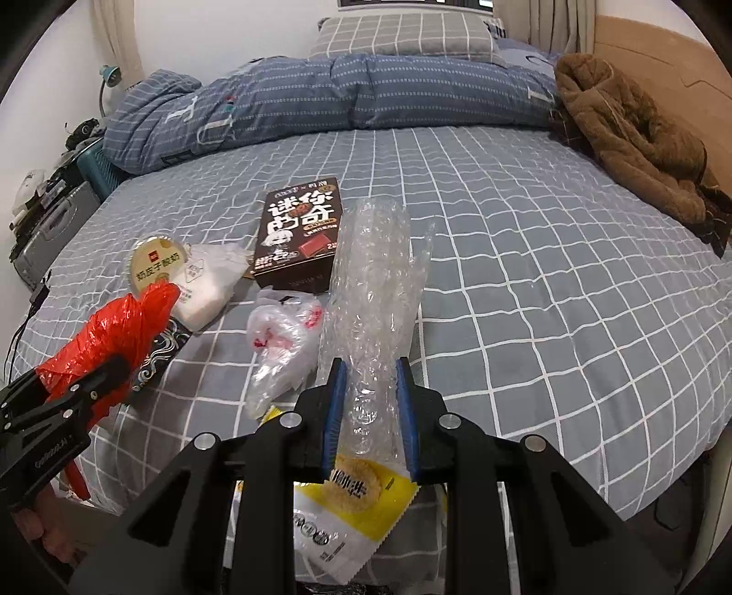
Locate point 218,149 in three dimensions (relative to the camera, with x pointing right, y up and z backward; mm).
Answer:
(-482, 464, -696)

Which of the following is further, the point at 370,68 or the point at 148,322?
the point at 370,68

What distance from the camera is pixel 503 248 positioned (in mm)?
291

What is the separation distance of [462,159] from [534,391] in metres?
0.454

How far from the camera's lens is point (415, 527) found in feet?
0.440

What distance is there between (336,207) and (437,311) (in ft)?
0.472

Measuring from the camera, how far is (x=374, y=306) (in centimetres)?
12.6

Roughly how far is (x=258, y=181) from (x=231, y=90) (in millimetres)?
422

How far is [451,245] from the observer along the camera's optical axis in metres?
0.298

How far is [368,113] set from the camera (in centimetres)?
62.1

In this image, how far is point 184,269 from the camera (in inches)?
10.06

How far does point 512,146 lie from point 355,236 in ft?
2.089

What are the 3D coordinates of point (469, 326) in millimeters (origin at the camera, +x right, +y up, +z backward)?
(83, -24, -231)

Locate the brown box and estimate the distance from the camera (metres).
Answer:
(300, 234), 0.252 metres

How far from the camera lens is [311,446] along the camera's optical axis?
6.8 cm

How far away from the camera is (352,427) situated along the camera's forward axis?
0.369 feet

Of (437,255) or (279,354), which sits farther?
(437,255)

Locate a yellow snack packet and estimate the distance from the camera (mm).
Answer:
(362, 499), 139 mm

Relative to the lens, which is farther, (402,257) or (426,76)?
(426,76)
